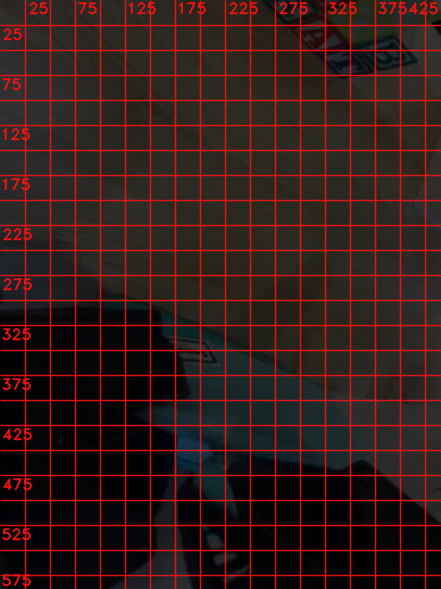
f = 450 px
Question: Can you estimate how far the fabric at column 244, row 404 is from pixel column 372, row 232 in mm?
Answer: Around 238 mm

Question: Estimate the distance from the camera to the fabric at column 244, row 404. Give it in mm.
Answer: Around 200 mm

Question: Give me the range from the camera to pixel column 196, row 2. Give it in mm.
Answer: Around 246 mm

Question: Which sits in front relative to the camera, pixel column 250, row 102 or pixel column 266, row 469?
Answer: Pixel column 266, row 469

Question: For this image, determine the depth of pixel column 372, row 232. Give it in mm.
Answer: Around 380 mm

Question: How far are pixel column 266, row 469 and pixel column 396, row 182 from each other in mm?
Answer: Around 300 mm

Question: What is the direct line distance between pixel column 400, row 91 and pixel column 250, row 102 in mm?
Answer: Around 158 mm

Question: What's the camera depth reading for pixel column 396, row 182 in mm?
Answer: Around 385 mm

